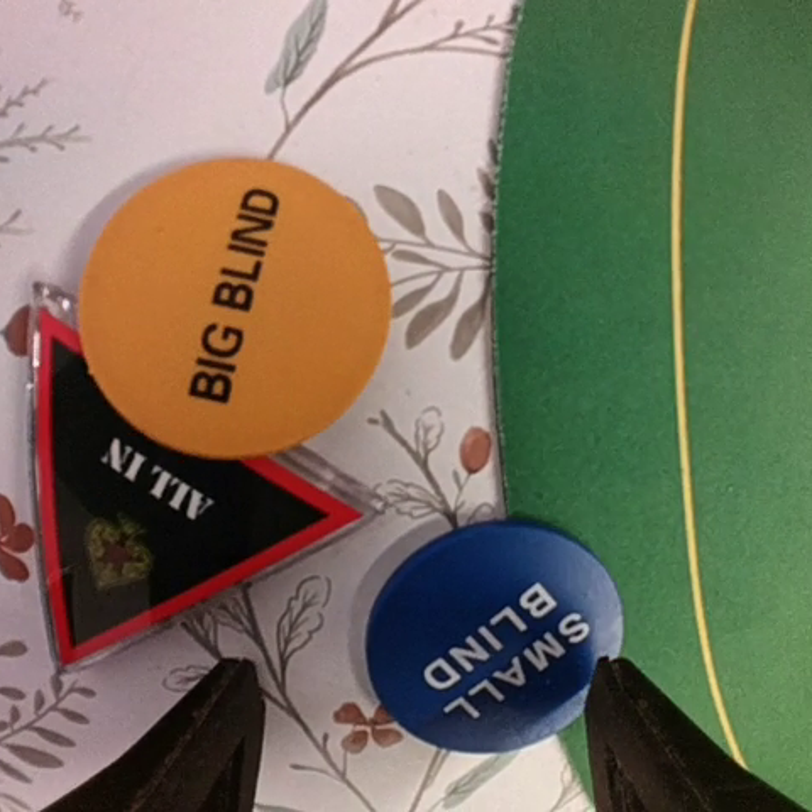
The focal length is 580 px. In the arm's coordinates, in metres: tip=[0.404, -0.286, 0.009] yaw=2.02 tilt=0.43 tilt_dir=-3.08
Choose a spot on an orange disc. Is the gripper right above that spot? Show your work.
Orange disc: at (234, 303)
Where the gripper would land: (423, 685)
Offset right in the image ≈ -0.029 m
Offset up in the image ≈ 0.066 m
Image right, in the arm's axes = (cos(yaw), sin(yaw)) = (cos(2.02), sin(2.02)) = (-0.434, 0.901)
Image up, in the arm's axes = (-sin(yaw), cos(yaw)) = (-0.901, -0.434)
Move = offset right × image right + offset up × image up = -0.029 × (-0.434, 0.901) + 0.066 × (-0.901, -0.434) = (-0.047, -0.055) m
New position = tip + move = (0.404, -0.286) + (-0.047, -0.055) = (0.357, -0.341) m
Length of the move = √((-0.047)² + (-0.055)²) = 0.072 m
Lined up (within 0.02 m)? 0.072 ≥ 0.02, so no
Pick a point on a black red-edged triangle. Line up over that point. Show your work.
Black red-edged triangle: at (141, 542)
Where the gripper would land: (423, 685)
Offset right in the image ≈ -0.045 m
Offset up in the image ≈ 0.031 m
Image right, in the arm's axes = (cos(yaw), sin(yaw)) = (cos(2.02), sin(2.02)) = (-0.434, 0.901)
Image up, in the arm's axes = (-sin(yaw), cos(yaw)) = (-0.901, -0.434)
Move = offset right × image right + offset up × image up = -0.045 × (-0.434, 0.901) + 0.031 × (-0.901, -0.434) = (-0.008, -0.054) m
New position = tip + move = (0.404, -0.286) + (-0.008, -0.054) = (0.396, -0.340) m
Length of the move = √((-0.008)² + (-0.054)²) = 0.055 m
Lined up already (within 0.02 m)? 0.055 ≥ 0.02, so no
